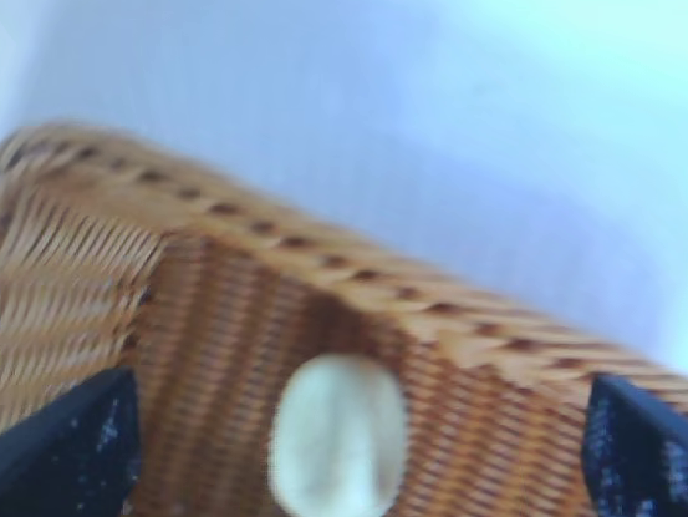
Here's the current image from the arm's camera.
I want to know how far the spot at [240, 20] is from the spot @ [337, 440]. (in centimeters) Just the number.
17.3
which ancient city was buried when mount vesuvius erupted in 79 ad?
pompeii was buried by the eruption, along with nearby towns like herculaneum.
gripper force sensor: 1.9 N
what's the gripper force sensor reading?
the gripper force sensor reads 1.9 N.
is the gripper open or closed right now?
it's open
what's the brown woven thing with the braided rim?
it's a wicker-style basket.
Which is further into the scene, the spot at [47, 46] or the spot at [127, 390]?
spot at [47, 46]
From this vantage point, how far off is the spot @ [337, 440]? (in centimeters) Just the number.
24.9
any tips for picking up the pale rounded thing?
grip it gently from both sides
